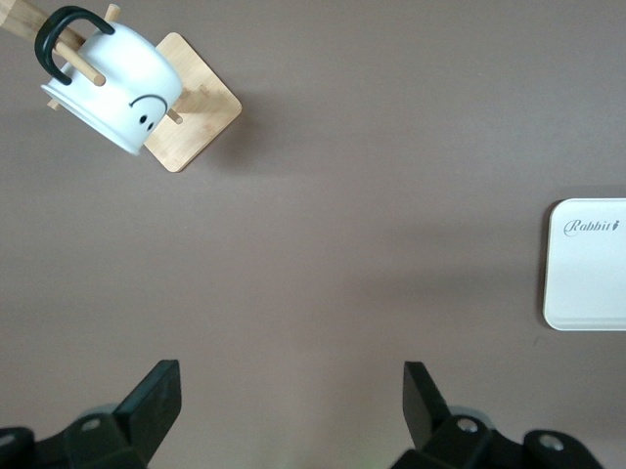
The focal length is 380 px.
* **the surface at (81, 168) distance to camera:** 625 mm.
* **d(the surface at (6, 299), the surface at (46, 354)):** 118 mm.
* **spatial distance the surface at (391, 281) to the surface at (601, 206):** 355 mm.
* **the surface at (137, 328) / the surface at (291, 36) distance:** 552 mm.
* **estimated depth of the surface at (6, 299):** 657 mm.
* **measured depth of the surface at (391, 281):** 636 mm.
